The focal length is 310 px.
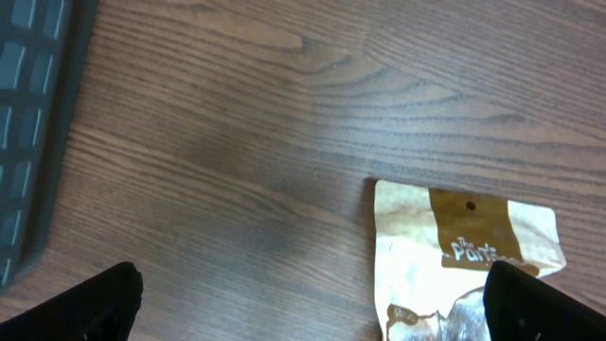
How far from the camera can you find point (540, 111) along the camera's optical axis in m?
0.25

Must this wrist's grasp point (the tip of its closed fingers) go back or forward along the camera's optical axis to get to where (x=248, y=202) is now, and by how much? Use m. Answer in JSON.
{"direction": "forward", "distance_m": 0.163}

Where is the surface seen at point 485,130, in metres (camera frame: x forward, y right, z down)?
(0.250, 0.147, -0.034)

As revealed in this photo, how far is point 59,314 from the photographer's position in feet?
0.20

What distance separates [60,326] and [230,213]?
20.0cm

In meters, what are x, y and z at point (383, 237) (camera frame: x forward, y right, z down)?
(0.248, 0.063, 0.053)

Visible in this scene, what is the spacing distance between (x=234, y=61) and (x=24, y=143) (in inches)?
6.00

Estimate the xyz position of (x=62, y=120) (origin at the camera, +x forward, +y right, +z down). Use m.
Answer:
(0.242, -0.193, -0.040)

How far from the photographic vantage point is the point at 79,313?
0.215 ft

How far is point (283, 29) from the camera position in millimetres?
243

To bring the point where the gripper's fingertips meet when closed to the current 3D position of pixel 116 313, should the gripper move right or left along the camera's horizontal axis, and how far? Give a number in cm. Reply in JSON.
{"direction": "left", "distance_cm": 4.8}

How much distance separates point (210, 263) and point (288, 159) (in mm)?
113

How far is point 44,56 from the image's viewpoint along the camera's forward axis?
19.5cm

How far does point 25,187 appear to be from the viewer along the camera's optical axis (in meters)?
0.21

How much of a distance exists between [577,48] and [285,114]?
0.24 m

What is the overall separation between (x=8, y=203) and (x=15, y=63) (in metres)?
0.09

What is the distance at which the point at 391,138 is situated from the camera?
25.1cm

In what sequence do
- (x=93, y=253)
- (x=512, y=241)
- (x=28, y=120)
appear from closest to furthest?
(x=28, y=120) < (x=512, y=241) < (x=93, y=253)

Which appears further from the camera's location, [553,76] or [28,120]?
[553,76]

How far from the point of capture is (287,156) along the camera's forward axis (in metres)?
0.25

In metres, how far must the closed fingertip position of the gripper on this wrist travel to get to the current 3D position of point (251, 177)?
0.17

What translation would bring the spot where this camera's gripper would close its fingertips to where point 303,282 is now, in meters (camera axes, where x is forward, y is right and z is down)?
(0.171, 0.000, 0.063)

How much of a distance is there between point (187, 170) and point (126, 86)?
84mm

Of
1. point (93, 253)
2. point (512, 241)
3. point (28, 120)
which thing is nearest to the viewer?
point (28, 120)

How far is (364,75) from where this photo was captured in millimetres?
246

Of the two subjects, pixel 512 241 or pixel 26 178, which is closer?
pixel 26 178

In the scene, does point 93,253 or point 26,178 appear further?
point 93,253
